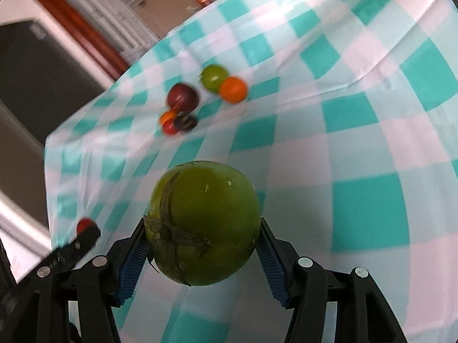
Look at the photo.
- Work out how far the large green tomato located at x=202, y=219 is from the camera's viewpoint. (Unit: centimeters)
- 9.1 centimetres
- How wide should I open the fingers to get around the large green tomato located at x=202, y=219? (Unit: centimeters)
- 5.7 centimetres
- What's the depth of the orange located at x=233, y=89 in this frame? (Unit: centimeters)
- 28.9 centimetres
